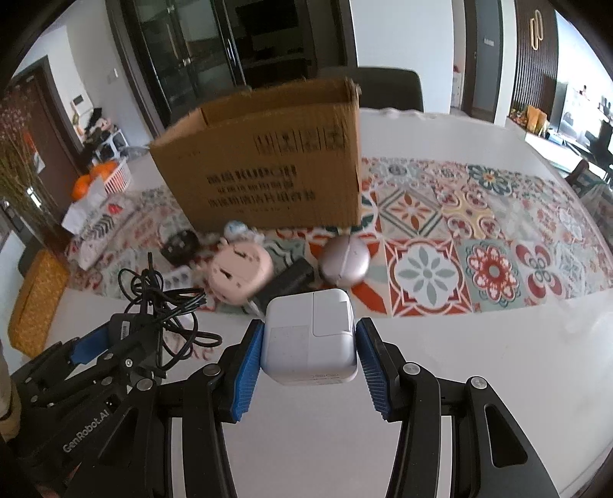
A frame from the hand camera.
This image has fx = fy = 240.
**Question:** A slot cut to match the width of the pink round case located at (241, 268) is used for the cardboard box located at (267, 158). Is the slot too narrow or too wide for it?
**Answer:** too narrow

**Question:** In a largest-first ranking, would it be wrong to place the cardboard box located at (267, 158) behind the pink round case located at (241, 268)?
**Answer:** yes

